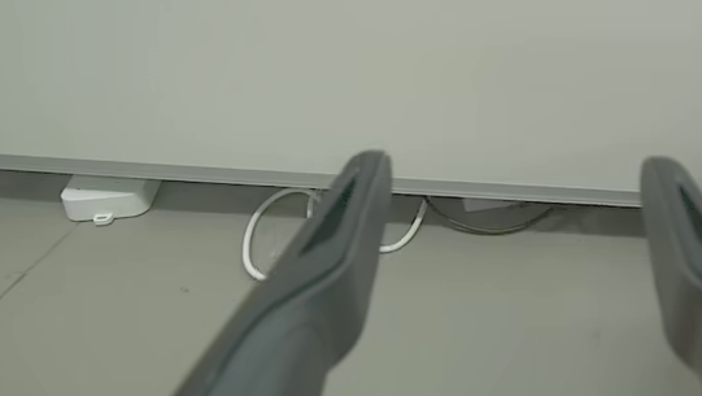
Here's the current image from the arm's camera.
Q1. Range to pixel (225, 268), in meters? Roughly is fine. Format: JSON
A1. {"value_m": 0.75}

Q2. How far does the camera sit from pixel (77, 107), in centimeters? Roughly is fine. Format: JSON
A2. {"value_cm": 77}

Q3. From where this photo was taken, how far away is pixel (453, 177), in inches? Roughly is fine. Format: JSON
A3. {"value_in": 27}

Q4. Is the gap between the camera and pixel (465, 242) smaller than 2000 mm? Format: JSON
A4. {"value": true}

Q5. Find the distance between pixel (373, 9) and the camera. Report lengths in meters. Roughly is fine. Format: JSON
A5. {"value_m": 0.60}

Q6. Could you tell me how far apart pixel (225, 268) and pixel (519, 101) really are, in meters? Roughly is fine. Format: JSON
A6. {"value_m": 0.37}

